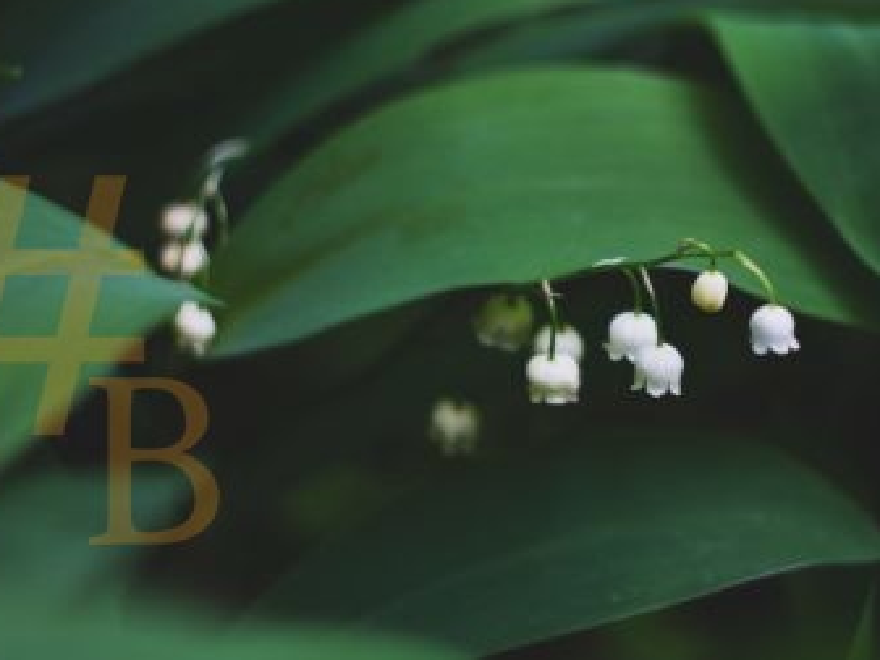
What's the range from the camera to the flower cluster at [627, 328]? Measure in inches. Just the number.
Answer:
16.3
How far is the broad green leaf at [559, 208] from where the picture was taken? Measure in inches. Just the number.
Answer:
16.8
